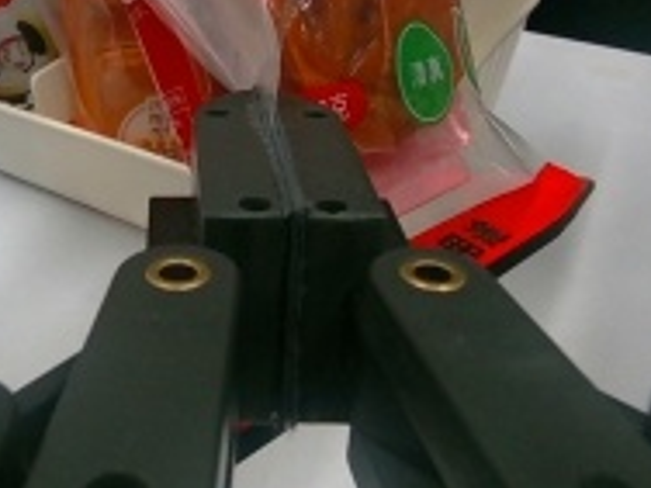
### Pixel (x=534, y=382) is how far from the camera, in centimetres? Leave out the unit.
6.4

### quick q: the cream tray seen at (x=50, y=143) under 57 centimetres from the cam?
yes

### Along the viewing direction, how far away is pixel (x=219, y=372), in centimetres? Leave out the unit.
6.2

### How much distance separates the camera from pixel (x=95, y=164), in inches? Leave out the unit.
11.6

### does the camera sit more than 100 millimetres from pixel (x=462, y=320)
no

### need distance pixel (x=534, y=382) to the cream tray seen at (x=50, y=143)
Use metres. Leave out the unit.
0.274

